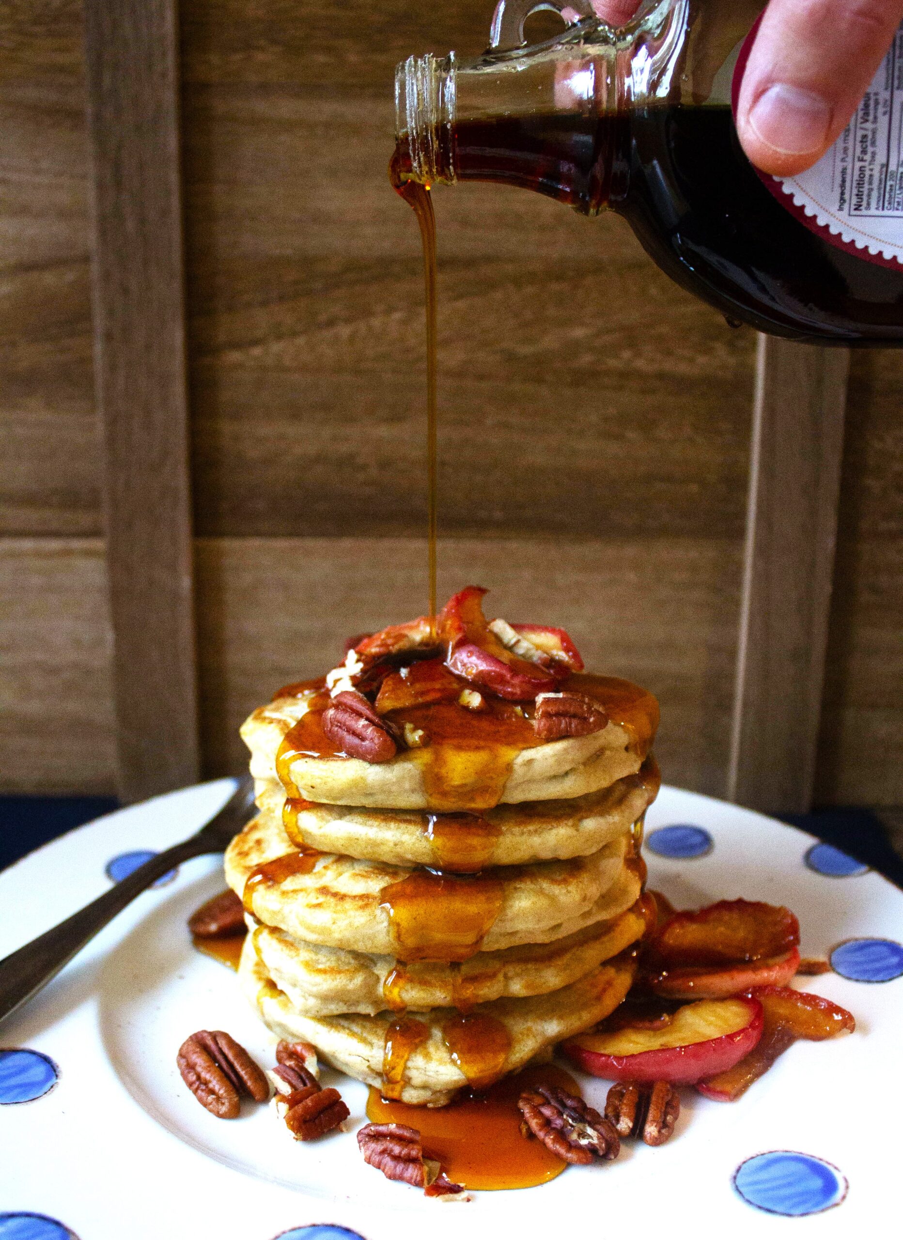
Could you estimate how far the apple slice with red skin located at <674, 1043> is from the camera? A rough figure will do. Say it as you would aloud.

forty centimetres

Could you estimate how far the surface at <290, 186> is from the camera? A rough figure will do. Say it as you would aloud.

fifty-three centimetres

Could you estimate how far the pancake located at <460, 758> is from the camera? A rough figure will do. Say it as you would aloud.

thirty-nine centimetres

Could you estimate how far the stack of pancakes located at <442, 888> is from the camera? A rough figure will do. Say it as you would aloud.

thirty-nine centimetres

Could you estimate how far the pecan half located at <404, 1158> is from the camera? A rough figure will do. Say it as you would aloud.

thirty-seven centimetres

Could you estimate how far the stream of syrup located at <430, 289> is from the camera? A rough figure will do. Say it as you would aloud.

forty-two centimetres

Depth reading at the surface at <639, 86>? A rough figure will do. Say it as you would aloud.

thirty-seven centimetres

